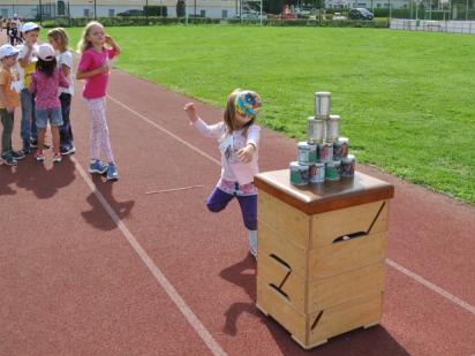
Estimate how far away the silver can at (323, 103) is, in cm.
389.6
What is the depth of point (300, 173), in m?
3.80
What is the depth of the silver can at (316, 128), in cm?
391.0
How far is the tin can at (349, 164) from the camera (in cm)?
397.7
